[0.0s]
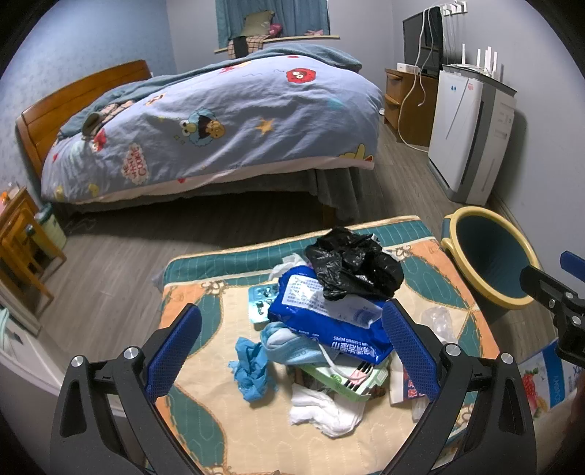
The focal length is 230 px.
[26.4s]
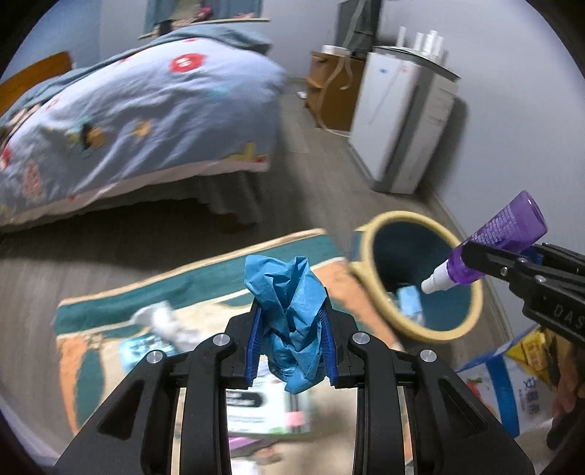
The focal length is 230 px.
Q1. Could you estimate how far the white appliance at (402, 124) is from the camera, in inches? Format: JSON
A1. {"value_in": 25.9}

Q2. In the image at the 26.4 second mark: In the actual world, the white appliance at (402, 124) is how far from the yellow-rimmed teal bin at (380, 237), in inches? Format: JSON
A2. {"value_in": 21.3}

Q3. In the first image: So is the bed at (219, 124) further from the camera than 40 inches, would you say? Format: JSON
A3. {"value": false}

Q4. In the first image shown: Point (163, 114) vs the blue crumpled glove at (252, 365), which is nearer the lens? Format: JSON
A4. {"value": "blue crumpled glove at (252, 365)"}

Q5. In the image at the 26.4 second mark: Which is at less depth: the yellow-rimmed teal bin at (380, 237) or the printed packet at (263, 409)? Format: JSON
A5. {"value": "printed packet"}

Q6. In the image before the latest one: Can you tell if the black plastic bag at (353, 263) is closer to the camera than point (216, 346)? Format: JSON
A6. {"value": true}

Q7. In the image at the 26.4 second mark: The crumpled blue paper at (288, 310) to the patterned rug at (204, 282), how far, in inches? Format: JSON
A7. {"value_in": 9.4}

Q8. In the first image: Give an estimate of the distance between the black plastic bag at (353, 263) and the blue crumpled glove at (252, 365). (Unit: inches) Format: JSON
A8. {"value_in": 6.5}

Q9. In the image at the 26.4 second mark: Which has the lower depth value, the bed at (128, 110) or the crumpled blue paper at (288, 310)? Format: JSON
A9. {"value": "crumpled blue paper"}

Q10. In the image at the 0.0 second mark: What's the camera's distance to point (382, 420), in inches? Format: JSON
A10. {"value_in": 7.5}

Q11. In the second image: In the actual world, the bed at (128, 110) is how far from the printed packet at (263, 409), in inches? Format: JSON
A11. {"value_in": 22.3}

